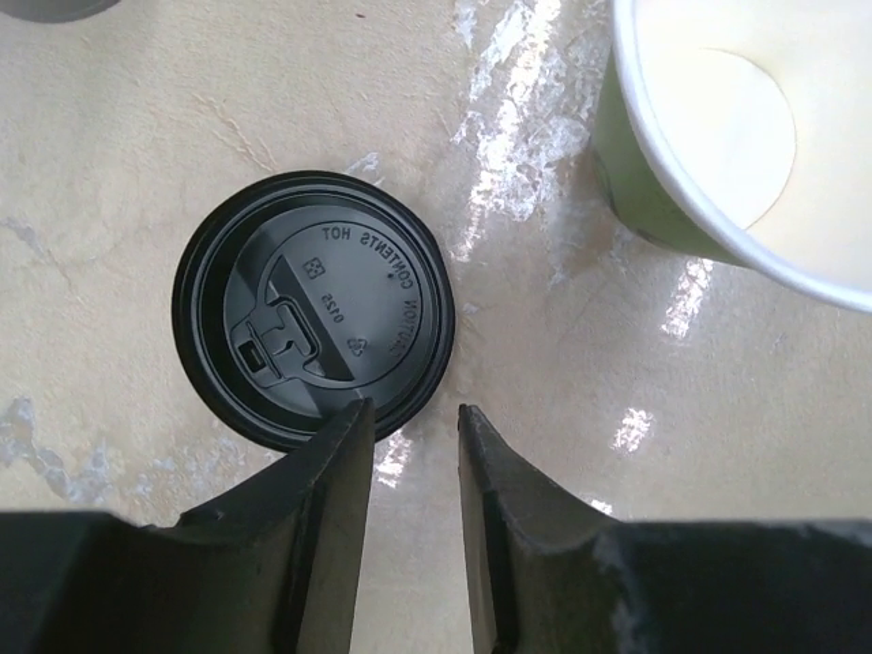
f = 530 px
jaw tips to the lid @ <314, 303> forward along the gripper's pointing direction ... 2 inches.
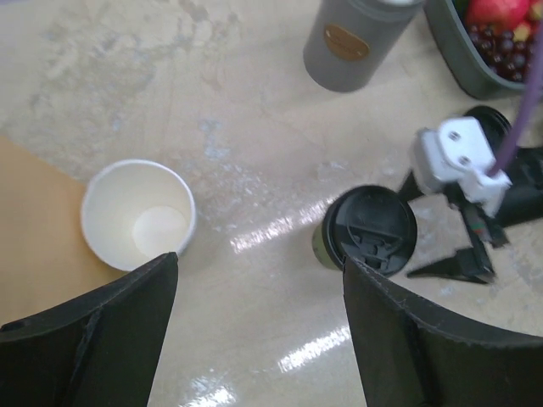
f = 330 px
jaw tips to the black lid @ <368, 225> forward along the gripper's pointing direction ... 4 inches.
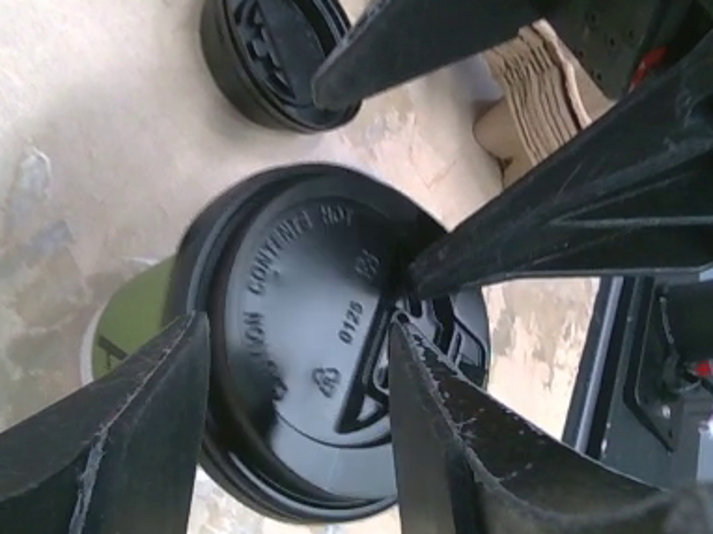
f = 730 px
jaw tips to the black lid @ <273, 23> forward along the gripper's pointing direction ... 9 inches.
